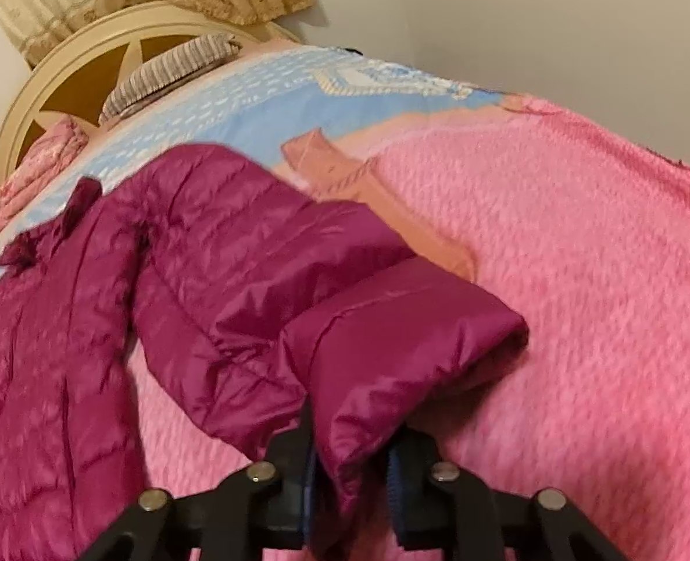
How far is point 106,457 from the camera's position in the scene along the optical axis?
13.3 centimetres

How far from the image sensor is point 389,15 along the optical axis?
59.03 inches

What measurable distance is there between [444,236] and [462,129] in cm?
16.5

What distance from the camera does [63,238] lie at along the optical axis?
13.57 inches

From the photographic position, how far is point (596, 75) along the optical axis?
71.8cm

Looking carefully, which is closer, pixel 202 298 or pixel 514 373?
pixel 514 373

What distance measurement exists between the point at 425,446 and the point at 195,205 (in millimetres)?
238

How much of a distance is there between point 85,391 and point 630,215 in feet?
1.18

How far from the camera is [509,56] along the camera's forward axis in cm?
103.1

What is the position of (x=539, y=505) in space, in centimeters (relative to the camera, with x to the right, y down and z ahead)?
(4.2, 4.7, 5.6)

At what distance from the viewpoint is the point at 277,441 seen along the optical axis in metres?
0.09

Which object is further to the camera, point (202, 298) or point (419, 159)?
point (419, 159)

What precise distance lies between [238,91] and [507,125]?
0.58 metres

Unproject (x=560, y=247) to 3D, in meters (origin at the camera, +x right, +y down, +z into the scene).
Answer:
(0.116, -0.020, 0.166)

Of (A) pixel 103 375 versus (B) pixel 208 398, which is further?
(A) pixel 103 375

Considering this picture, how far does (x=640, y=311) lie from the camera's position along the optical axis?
12.6cm

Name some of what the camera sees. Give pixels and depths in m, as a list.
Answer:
- bed (620,295): 0.135 m
- sleeve cuff (388,359): 0.094 m

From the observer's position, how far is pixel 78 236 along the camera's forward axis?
296mm
